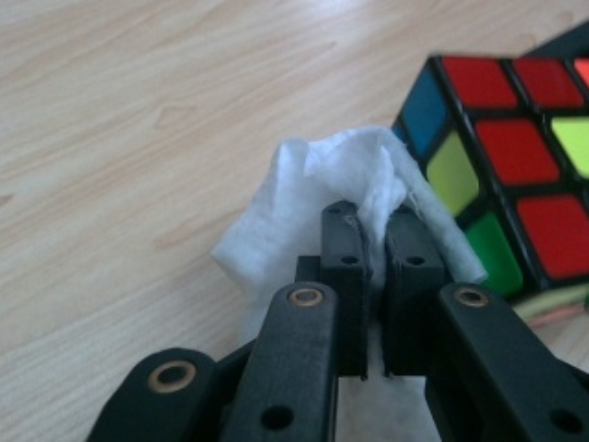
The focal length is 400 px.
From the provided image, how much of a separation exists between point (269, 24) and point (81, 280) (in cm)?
17.2

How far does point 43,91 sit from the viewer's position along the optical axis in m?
0.20

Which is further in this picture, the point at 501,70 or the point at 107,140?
the point at 107,140

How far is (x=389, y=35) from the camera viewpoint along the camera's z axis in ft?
0.78

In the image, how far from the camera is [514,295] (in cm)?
6.8

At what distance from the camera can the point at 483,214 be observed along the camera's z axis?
0.07 m

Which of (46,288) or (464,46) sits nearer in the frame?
(46,288)

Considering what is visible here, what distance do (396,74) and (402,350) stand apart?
0.603ft

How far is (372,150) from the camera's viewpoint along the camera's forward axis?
0.09 meters

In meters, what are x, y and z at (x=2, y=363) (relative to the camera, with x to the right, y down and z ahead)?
(-0.094, 0.046, 0.137)

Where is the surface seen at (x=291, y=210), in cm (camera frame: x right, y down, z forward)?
(0.0, -0.2, 9.8)

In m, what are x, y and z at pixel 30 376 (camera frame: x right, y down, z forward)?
(-0.085, 0.050, 0.135)

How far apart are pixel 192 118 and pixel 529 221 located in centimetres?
16.3

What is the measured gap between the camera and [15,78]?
0.20m

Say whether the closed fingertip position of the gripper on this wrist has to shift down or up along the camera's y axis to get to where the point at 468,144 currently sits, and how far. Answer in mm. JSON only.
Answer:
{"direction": "up", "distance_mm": 23}

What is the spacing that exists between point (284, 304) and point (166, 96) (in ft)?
0.55

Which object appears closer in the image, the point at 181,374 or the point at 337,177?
the point at 181,374

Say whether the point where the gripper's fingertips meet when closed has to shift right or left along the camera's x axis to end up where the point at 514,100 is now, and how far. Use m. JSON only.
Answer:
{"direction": "right", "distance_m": 0.028}

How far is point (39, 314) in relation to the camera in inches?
5.73

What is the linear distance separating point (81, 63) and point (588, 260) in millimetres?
232

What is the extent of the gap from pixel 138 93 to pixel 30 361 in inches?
5.01

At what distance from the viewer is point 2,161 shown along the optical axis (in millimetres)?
178

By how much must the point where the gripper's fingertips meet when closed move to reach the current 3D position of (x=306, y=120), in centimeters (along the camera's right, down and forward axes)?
(-1.3, -5.7, 8.6)

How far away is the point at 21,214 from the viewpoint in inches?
6.52

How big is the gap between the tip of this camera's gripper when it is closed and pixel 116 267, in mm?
96

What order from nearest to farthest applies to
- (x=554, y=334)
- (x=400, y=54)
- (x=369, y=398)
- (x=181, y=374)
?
(x=181, y=374) < (x=369, y=398) < (x=554, y=334) < (x=400, y=54)

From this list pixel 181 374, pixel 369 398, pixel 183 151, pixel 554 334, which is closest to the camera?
pixel 181 374
